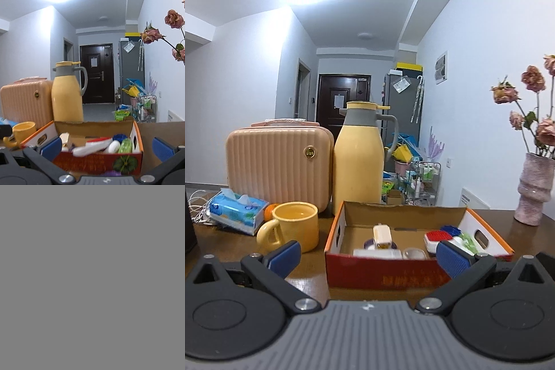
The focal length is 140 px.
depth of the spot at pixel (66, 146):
40 cm.
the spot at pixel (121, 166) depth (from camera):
28 cm.
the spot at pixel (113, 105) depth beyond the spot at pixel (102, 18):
87 cm.
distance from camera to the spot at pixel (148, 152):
38 cm.
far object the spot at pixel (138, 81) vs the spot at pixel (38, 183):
The spot at pixel (138, 81).
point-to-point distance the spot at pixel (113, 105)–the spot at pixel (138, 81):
206 cm.
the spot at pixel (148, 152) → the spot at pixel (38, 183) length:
41 cm.
